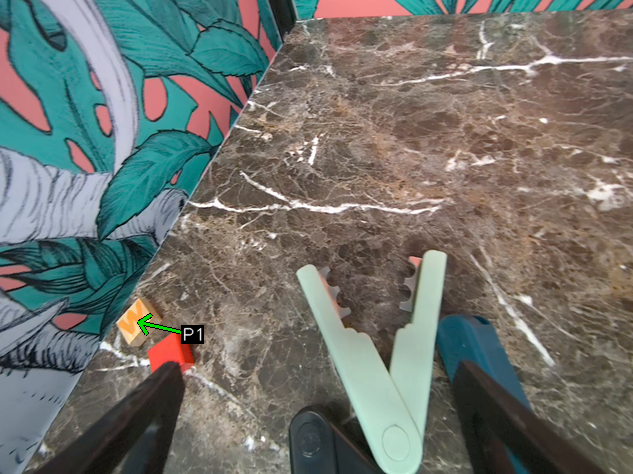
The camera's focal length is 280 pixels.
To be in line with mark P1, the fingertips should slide 16.6 cm left.
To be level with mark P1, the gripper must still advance 13.2 cm.
